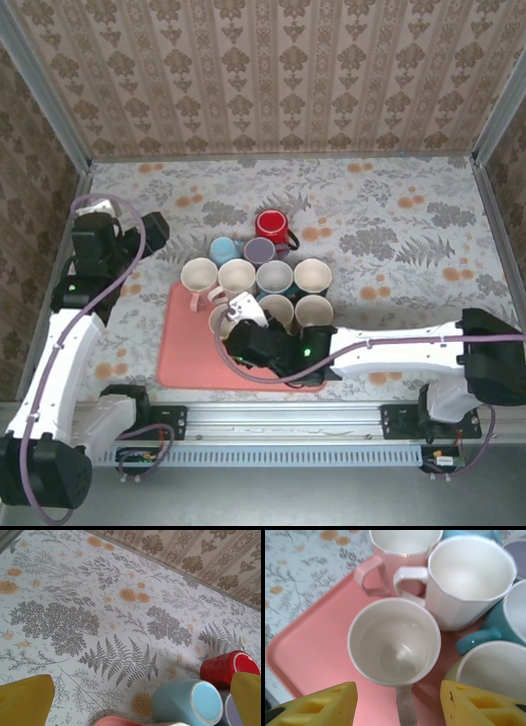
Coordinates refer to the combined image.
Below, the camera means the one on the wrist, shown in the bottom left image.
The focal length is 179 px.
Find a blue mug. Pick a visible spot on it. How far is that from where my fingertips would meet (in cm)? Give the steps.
Where the fingertips would meet: at (141, 681), depth ≈ 9.4 cm
Blue mug: at (187, 701), depth ≈ 24.6 cm
Forward = object depth - fingertip depth = 24.6 - 9.4 = 15.2 cm
Right of the fingertips ≈ 6.6 cm
Down from the fingertips ≈ 8.3 cm
Total distance = √(forward² + right² + down²) = √(15.2² + 6.6² + 8.3²) = 18.5 cm
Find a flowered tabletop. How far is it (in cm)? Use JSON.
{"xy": [82, 574], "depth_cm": 40.9}
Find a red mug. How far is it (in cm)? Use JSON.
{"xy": [228, 666], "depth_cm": 33.3}
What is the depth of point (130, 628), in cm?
38.7
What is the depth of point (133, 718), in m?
0.302
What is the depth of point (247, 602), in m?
0.644
